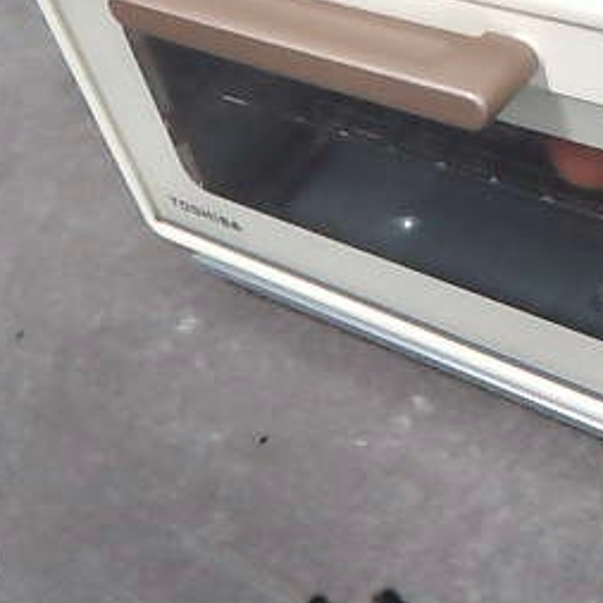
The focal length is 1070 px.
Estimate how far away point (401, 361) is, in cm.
46.7
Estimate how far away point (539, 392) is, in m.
0.41
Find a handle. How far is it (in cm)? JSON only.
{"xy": [442, 75], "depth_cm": 28.2}
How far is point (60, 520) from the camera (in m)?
0.45
